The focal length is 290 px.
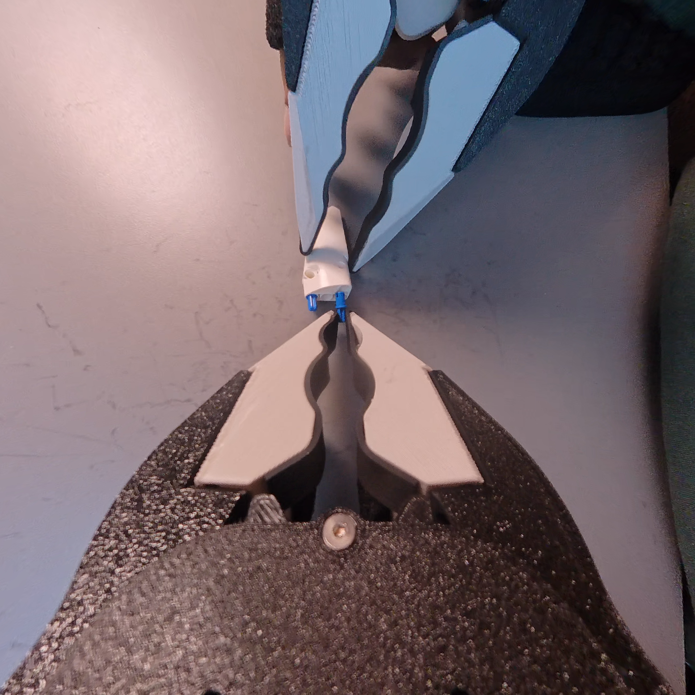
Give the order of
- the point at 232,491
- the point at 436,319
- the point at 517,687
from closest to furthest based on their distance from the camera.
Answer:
the point at 517,687 → the point at 232,491 → the point at 436,319

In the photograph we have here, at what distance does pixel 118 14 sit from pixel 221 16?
58 mm

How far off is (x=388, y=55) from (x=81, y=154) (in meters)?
0.169

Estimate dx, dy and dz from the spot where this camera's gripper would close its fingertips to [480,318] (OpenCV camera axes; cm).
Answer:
(7.9, -0.3, 2.1)

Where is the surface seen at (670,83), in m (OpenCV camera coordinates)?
(0.226, -0.185, 0.204)

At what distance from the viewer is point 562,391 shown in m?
0.173

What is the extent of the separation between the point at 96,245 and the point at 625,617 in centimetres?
34.1

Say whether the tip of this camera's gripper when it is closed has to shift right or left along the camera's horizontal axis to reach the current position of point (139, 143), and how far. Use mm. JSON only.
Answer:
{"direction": "left", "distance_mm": 115}

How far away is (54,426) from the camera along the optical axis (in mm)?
135

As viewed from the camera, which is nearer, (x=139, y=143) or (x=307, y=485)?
(x=307, y=485)

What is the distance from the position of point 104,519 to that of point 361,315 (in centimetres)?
15.6

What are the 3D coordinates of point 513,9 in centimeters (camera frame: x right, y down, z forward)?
(5.3, -10.8, 9.4)

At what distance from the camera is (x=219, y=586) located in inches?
1.78

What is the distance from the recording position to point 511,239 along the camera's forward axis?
18.5 centimetres

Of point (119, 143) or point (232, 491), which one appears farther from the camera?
point (119, 143)

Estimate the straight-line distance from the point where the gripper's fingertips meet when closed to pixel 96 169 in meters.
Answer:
0.157

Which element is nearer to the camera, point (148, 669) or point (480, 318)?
point (148, 669)

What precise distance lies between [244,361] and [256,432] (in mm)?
83

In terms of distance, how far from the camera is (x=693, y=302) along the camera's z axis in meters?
0.156

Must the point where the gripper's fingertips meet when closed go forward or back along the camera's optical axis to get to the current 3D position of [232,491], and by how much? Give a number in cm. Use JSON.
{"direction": "back", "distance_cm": 9.0}

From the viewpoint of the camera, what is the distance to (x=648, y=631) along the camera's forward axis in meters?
0.157

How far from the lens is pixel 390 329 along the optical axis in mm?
165

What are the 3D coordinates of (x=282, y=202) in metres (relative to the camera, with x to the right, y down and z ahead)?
(-0.037, -0.083, 0.168)

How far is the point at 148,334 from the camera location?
0.147m

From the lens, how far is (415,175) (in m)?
0.124

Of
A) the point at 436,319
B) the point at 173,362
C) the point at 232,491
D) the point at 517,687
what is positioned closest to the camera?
the point at 517,687

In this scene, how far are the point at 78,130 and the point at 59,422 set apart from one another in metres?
0.154
